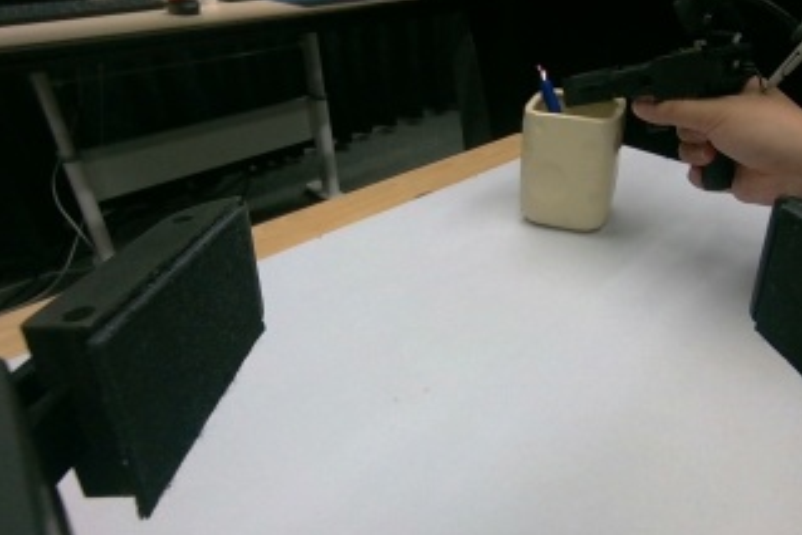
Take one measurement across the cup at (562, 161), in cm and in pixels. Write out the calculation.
Actual size ≈ 8.0 cm
Opposite edges: (521, 159), (616, 165)
Apparent size = √((616 - 521)² + (165 - 159)²) = 95 px
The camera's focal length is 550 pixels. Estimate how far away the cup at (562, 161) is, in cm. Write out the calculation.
Depth = focal length · actual size / apparent size = 550 · 8.0 / 95 = 46.3 cm
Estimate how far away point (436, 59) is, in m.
2.693
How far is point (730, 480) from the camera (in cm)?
27.2
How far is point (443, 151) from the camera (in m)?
2.384
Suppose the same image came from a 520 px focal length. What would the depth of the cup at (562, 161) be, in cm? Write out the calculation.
Depth = focal length · actual size / apparent size = 520 · 8.0 / 95 = 43.8 cm
